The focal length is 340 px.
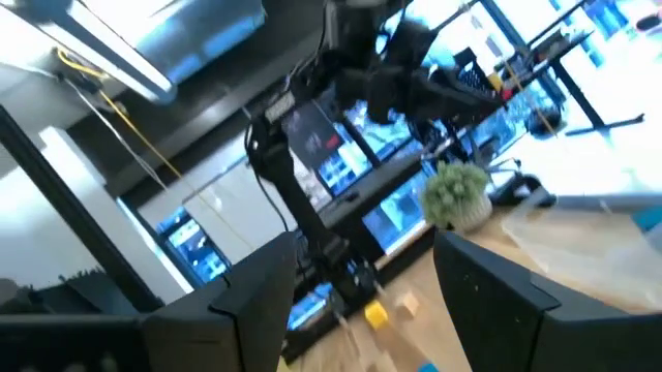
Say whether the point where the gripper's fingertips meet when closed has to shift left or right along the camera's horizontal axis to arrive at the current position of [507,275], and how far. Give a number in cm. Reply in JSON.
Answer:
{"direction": "right", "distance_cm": 2.7}

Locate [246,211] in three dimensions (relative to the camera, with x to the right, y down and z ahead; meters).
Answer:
(-0.939, 0.247, 3.476)

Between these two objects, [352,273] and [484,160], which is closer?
[352,273]

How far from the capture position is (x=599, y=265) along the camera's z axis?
1.275ft

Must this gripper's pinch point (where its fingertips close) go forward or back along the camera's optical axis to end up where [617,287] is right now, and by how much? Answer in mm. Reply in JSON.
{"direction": "forward", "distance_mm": 241}

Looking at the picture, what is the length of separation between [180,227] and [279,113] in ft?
10.760

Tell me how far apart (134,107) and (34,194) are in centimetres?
117.2

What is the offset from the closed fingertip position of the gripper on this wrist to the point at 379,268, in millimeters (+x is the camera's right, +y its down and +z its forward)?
(91, 179, 715)

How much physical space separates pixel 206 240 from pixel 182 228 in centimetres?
27.6

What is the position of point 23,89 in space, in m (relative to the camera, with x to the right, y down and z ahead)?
(-2.646, -0.826, 2.802)

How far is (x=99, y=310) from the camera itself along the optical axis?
8.590ft

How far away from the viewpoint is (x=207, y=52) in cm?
323.9

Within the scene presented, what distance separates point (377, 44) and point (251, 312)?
1.514 feet

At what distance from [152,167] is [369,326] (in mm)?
3488

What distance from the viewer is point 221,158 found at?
3.489 metres

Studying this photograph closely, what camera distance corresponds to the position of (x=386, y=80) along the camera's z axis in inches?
18.17

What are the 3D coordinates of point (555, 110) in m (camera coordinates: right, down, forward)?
(2.385, -0.847, 3.642)

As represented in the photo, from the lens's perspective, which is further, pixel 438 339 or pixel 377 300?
pixel 377 300

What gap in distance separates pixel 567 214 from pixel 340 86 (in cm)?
40.8

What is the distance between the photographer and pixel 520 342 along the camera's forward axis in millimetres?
64

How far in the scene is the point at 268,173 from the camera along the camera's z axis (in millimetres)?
691

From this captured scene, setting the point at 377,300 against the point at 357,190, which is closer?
the point at 377,300

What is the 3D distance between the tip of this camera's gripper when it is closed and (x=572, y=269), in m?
0.415

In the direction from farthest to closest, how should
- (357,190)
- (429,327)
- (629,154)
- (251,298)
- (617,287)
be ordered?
(629,154), (357,190), (429,327), (617,287), (251,298)

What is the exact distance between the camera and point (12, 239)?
248.4 centimetres

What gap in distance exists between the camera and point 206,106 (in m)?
3.441

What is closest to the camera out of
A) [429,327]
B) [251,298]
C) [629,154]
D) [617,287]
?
[251,298]
